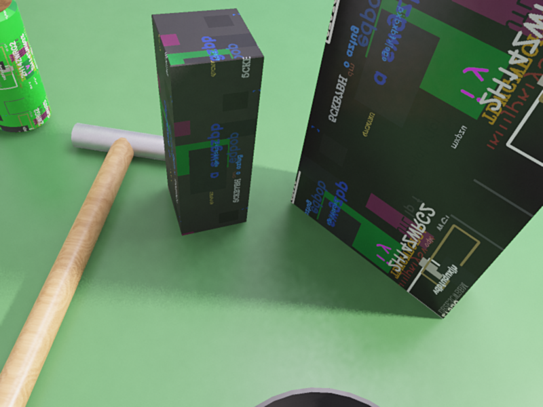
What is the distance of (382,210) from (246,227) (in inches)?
5.53

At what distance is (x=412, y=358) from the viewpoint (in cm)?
40.1

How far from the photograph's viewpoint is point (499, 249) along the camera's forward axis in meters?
0.343

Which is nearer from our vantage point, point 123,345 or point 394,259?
point 123,345

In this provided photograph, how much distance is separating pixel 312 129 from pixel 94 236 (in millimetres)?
222

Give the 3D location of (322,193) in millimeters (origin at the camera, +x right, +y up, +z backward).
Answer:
(50, 10, -453)

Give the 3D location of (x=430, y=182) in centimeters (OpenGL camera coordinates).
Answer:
(12.2, 1.6, -35.4)

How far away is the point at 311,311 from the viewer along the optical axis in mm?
419

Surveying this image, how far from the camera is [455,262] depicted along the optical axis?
380 mm

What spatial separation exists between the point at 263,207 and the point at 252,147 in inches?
4.35

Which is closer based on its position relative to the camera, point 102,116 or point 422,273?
point 422,273

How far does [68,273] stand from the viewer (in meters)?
0.392

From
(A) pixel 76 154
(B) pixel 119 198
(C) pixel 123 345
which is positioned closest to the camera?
(C) pixel 123 345

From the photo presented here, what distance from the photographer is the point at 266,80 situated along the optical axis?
2.080 ft

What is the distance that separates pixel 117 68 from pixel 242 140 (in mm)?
321

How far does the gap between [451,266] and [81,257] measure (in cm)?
31.7

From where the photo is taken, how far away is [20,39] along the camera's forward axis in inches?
17.80

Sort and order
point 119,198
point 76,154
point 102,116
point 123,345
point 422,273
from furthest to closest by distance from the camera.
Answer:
point 102,116
point 76,154
point 119,198
point 422,273
point 123,345

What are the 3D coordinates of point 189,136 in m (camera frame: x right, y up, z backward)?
(-0.064, 0.052, -0.360)

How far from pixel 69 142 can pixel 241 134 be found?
248 mm

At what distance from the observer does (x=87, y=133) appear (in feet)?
1.633

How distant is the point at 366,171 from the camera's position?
39.5cm
